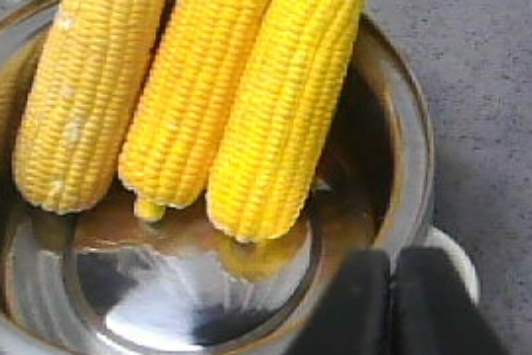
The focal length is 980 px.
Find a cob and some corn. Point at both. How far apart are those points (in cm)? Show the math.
Cob: at (205, 48), depth ≈ 47.0 cm
Corn: at (95, 54), depth ≈ 46.1 cm
Difference in the image plane ≈ 5.0 cm
Depth difference = 47.0 − 46.1 = 0.9 cm
Total distance = √(difference in the image plane² + depth difference²) = √(5.0² + 0.9²) = 5.1 cm
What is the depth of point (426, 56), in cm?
66.4
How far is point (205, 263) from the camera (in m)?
0.508
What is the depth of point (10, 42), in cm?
47.6
